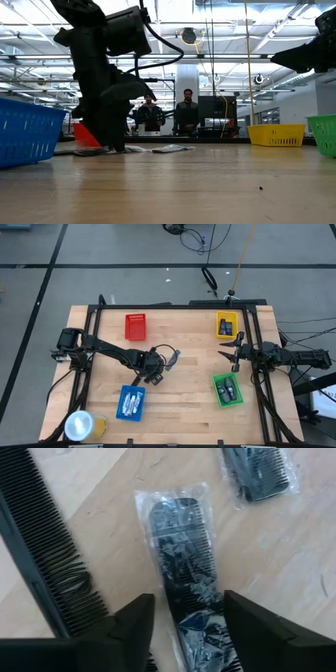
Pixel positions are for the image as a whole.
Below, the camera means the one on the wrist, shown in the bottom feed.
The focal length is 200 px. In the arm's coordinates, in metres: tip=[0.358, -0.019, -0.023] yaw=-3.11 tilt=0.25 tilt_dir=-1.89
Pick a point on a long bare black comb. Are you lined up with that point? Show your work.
Long bare black comb: pixel (36, 554)
Spot straight below the gripper: (187, 597)
Gap right in the picture ≈ -0.072 m
Gap up in the picture ≈ 0.025 m
Picture right, in the arm's axes = (cos(yaw), sin(yaw)) = (cos(-3.11), sin(-3.11)) = (-1.000, -0.032)
Picture up, in the arm's axes = (-sin(yaw), cos(yaw)) = (0.032, -1.000)
Move = gap right × picture right + gap up × picture up = -0.072 × (-1.000, -0.032) + 0.025 × (0.032, -1.000) = (0.073, -0.023) m
Goal = tip + move = (0.358, -0.019) + (0.073, -0.023) = (0.431, -0.042) m
Length of the move = √(0.073² + (-0.023)²) = 0.077 m
Lined up (within 0.02 m)? 0.077 ≥ 0.02, so no
